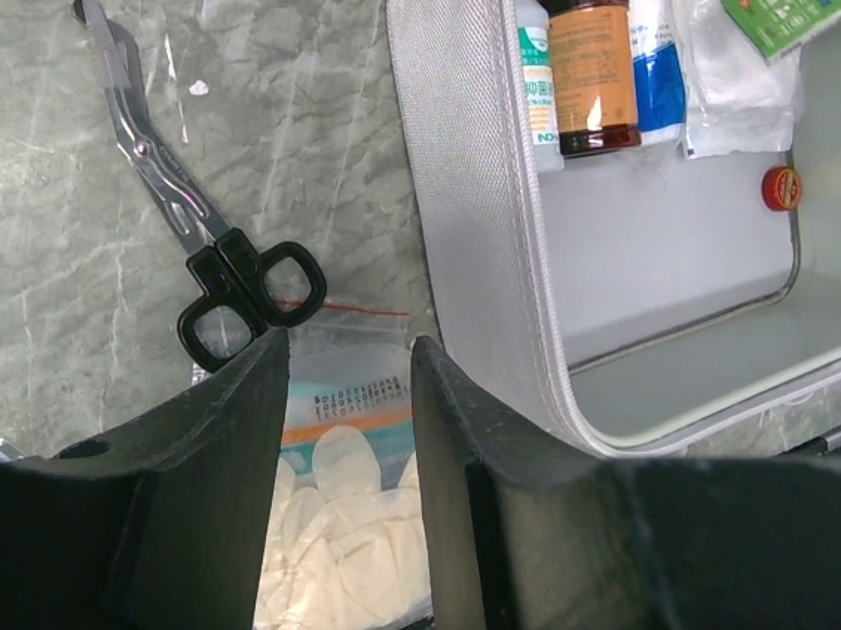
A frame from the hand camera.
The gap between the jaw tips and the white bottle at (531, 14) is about 15.3 centimetres.
